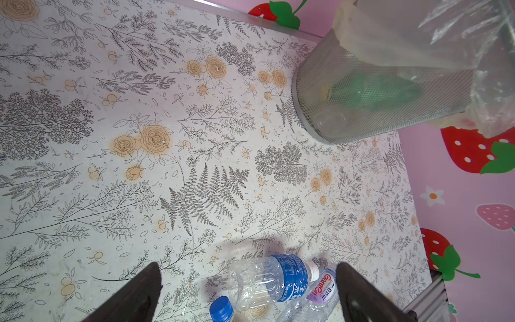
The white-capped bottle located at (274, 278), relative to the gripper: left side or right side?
right
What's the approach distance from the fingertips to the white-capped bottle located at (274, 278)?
~10.7 centimeters
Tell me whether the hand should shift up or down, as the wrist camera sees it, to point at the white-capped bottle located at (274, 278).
down
